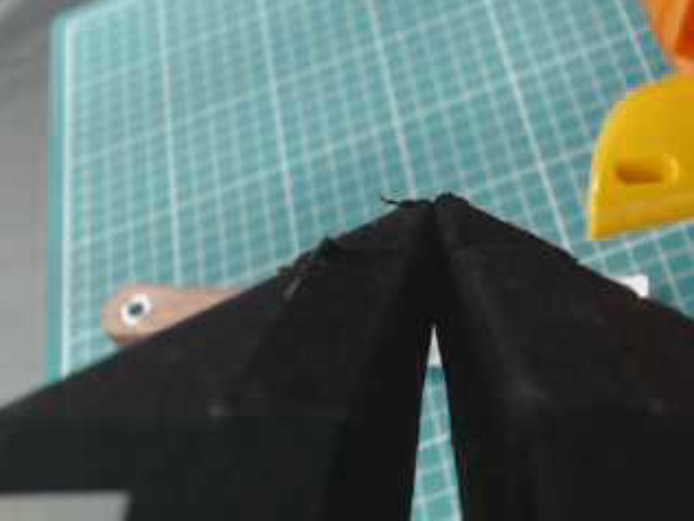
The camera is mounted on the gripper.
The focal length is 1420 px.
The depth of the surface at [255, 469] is 0.074 metres.
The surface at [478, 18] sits 0.570 metres from the camera.
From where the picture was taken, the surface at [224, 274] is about 0.541 metres away.
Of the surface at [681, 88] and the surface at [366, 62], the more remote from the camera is the surface at [366, 62].
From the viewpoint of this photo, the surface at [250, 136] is 0.580 metres away.
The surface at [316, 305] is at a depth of 0.106 metres.
